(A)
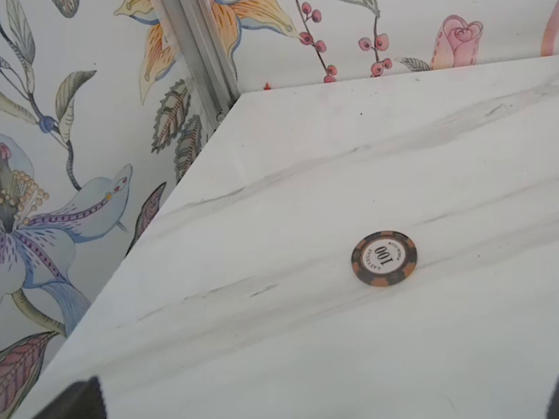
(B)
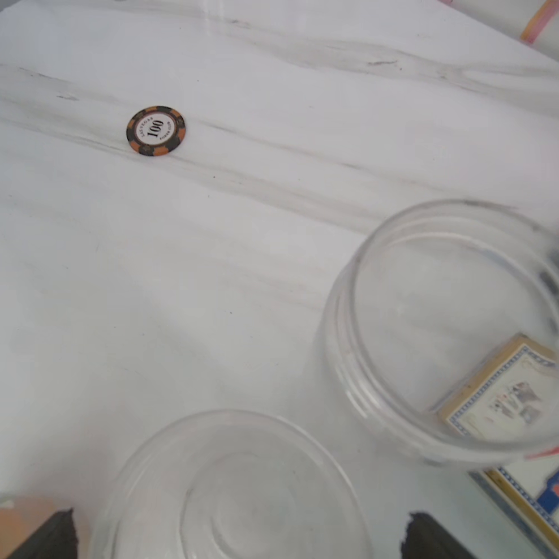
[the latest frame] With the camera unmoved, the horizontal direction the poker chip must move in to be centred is right.
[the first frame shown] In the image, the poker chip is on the right.
